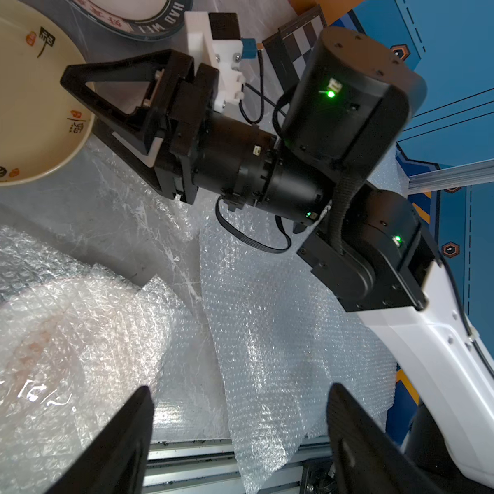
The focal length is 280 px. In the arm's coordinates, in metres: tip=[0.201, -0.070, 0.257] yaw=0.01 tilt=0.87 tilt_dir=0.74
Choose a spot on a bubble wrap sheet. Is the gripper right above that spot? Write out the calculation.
Bubble wrap sheet: pixel (52, 340)
Where the gripper would land: (84, 312)
Gap right in the picture ≈ -0.025 m
Gap up in the picture ≈ -0.022 m
Picture right, in the arm's axes = (cos(yaw), sin(yaw)) = (cos(0.01), sin(0.01)) = (1.000, 0.010)
Picture up, in the arm's axes = (-sin(yaw), cos(yaw)) = (-0.010, 1.000)
Move = gap right * picture right + gap up * picture up = -0.025 * (1.000, 0.010) + (-0.022) * (-0.010, 1.000) = (-0.025, -0.022) m
Goal = tip + move = (0.201, -0.070) + (-0.025, -0.022) = (0.176, -0.092) m
Distance to move = sqrt((-0.025)^2 + (-0.022)^2) = 0.033 m
Lined up (within 0.02 m)? 0.033 >= 0.02, so no
